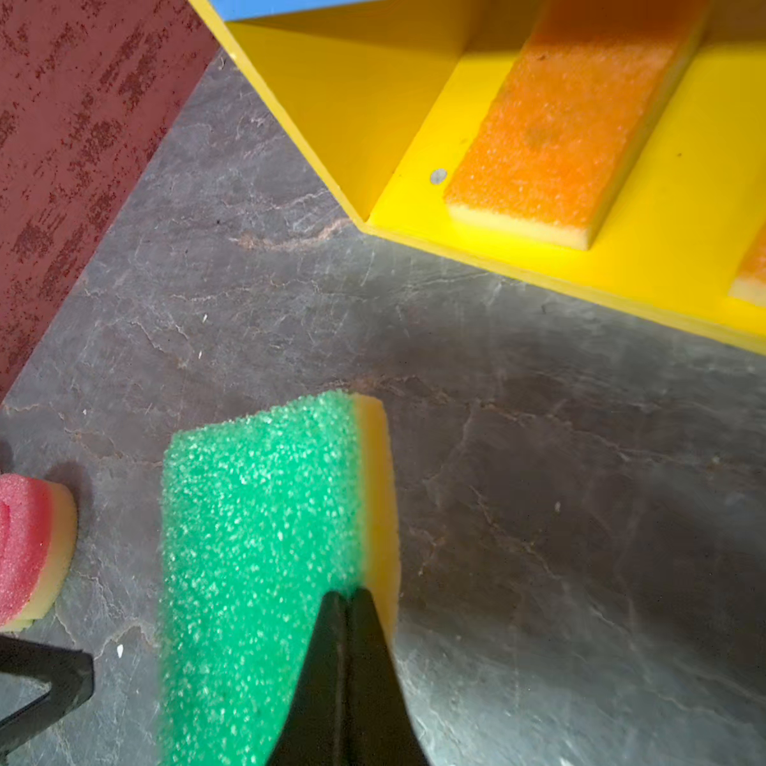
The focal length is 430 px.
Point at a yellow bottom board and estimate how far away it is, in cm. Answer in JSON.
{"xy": [757, 94], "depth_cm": 17.2}
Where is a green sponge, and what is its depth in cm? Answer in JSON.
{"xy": [280, 519], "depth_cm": 10.8}
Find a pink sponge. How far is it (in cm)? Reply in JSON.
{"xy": [12, 551], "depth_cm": 29.2}
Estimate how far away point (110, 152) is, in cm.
50.7
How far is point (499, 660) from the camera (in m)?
0.164
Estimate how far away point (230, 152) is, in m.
0.395
